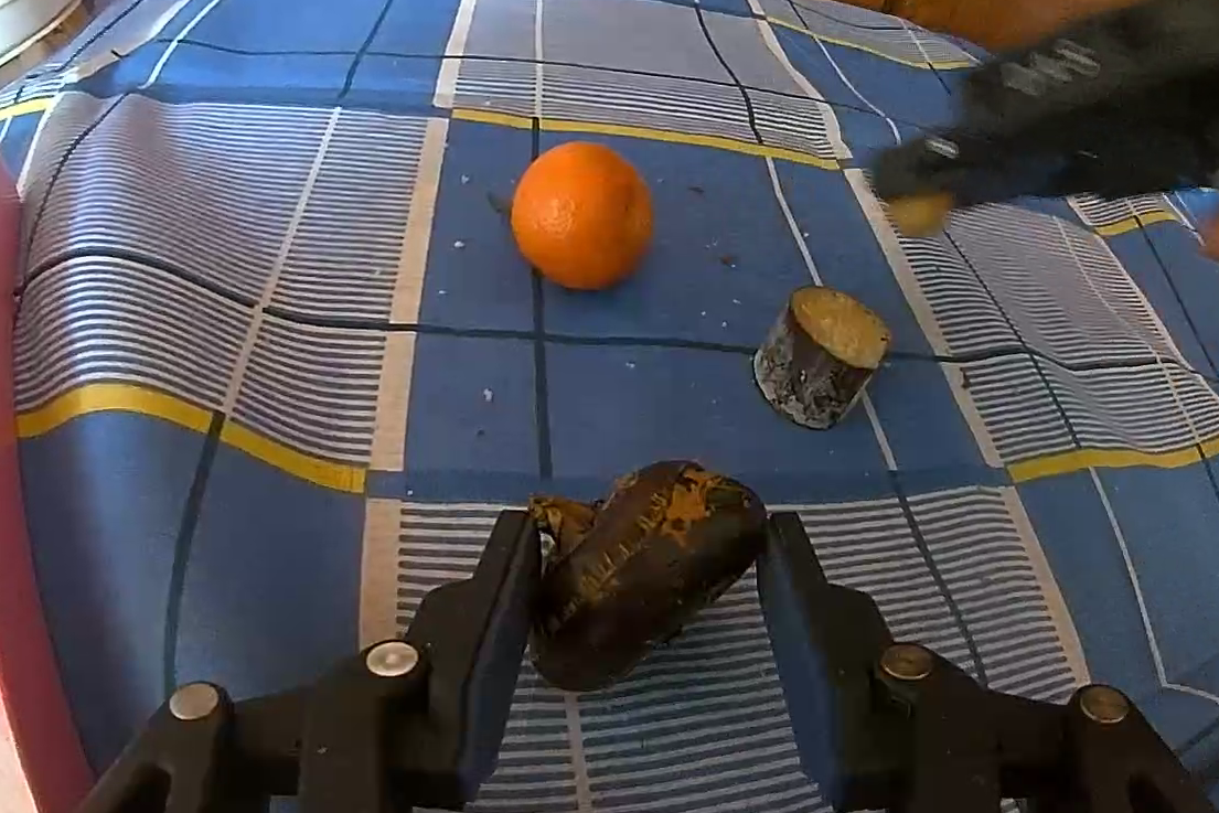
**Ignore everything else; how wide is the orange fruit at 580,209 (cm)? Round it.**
It measures about 4 centimeters.

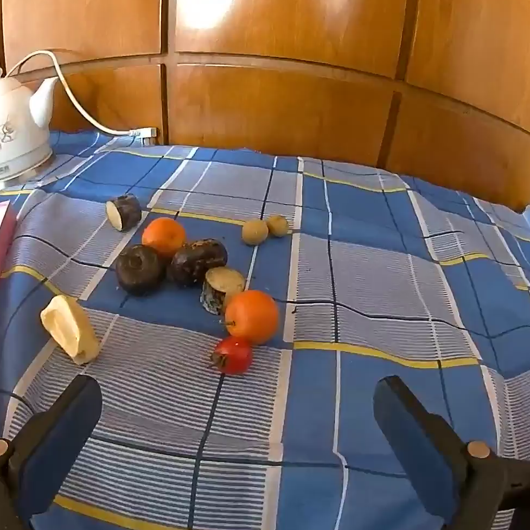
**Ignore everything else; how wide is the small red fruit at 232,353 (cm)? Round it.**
It measures about 3 centimeters.

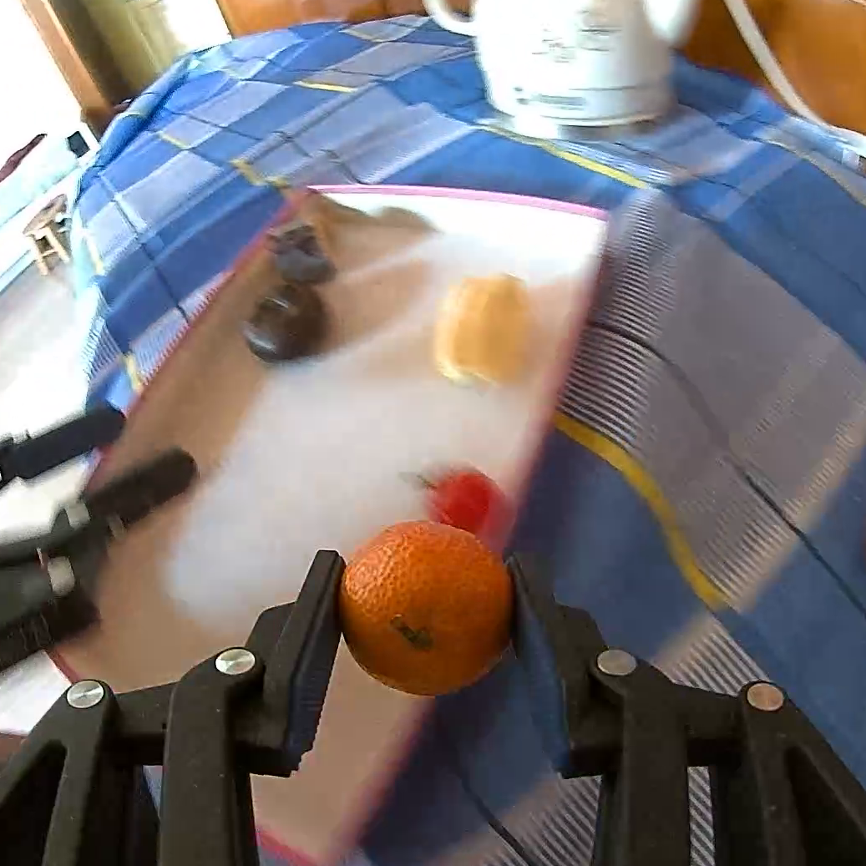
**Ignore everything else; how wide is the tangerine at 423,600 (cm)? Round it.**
It measures about 4 centimeters.

